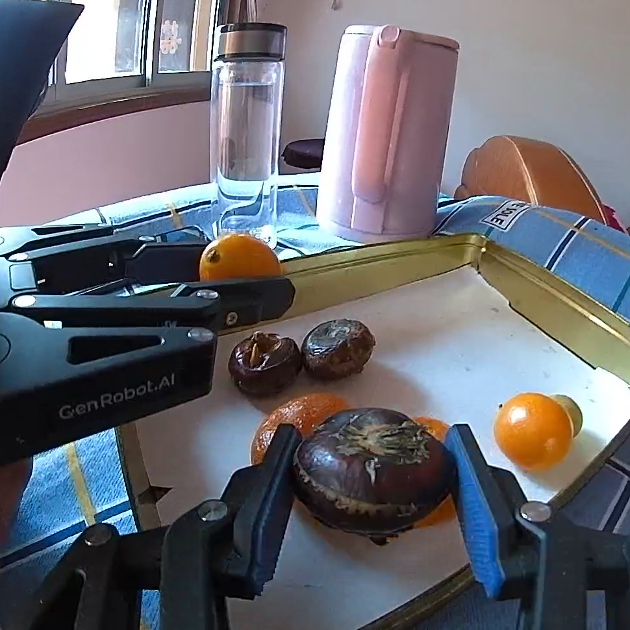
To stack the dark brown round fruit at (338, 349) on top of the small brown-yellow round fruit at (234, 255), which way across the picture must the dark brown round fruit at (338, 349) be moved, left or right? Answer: Left.
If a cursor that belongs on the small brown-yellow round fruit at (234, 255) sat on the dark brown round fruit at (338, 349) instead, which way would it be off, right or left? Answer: Right.
